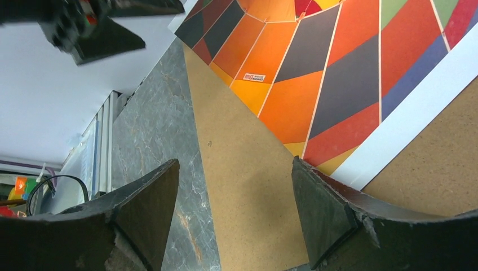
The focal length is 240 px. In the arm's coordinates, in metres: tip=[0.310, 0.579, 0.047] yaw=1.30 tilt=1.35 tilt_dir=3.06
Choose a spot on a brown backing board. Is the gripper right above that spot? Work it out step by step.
Brown backing board: pixel (246, 156)
Going straight down, the gripper lands at: (265, 173)
Error right in the picture ≈ -0.016 m
Error up in the picture ≈ 0.016 m
Picture right, in the arm's axes = (cos(yaw), sin(yaw)) = (cos(1.30), sin(1.30)) = (0.267, 0.964)
Picture up, in the arm's axes = (-sin(yaw), cos(yaw)) = (-0.964, 0.267)
Move = error right · picture right + error up · picture up = -0.016 · (0.267, 0.964) + 0.016 · (-0.964, 0.267) = (-0.020, -0.011) m
Target = tip + move = (0.310, 0.579) + (-0.020, -0.011) = (0.290, 0.568) m
Distance to move = √((-0.020)² + (-0.011)²) = 0.023 m
Lined up (within 0.02 m)? 0.023 ≥ 0.02, so no
